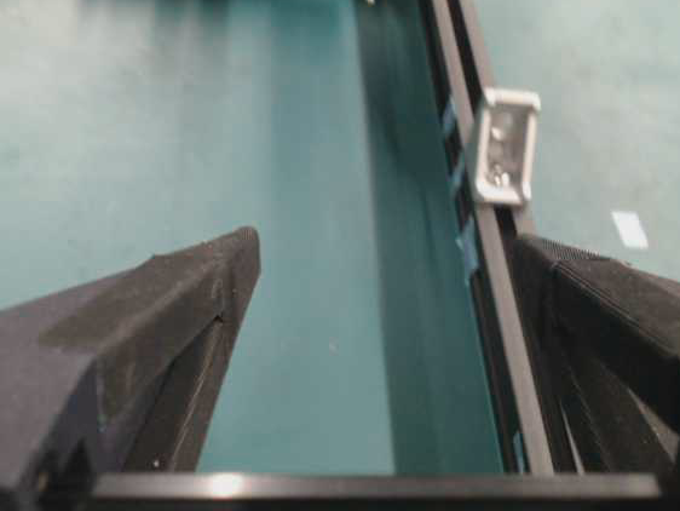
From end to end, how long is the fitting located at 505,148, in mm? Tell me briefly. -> Tip to tip, the fitting located at 505,148 measures about 38 mm.
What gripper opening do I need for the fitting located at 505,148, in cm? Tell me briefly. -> The fitting located at 505,148 is approximately 2.2 cm in width.
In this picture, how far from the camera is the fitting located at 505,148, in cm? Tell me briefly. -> Along the camera's viewing axis, the fitting located at 505,148 is 26.8 cm out.
